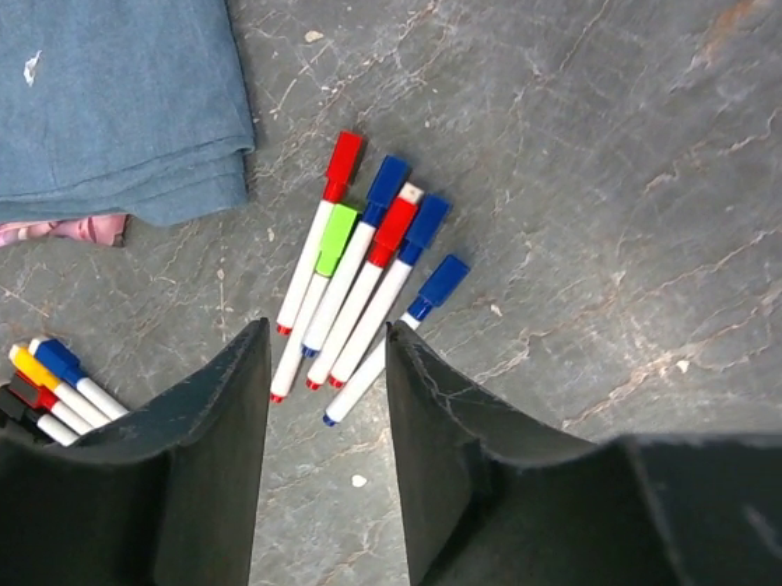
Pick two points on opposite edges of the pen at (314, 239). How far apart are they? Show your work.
Physical size: about 10.5 cm
Edge pixels: (280, 334), (353, 134)
Size in pixels = sqrt((353 - 280)^2 + (334 - 134)^2) = 213 px
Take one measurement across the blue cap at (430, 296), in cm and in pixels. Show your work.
Physical size: about 3.4 cm
Edge pixels: (414, 318), (460, 260)
Size in pixels = sqrt((460 - 414)^2 + (318 - 260)^2) = 74 px
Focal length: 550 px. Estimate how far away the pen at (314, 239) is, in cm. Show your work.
Depth = focal length * physical size / size in pixels = 550 * 10.5 / 213 = 27.1 cm
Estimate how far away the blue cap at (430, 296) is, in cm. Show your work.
Depth = focal length * physical size / size in pixels = 550 * 3.4 / 74 = 25.3 cm
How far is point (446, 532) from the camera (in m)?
0.072
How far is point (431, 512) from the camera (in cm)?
8.4
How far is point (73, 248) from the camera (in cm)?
32.8
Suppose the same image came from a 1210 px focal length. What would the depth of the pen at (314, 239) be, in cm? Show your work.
Depth = focal length * physical size / size in pixels = 1210 * 10.5 / 213 = 59.6 cm
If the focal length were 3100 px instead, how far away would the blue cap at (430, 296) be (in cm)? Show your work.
Depth = focal length * physical size / size in pixels = 3100 * 3.4 / 74 = 142.4 cm
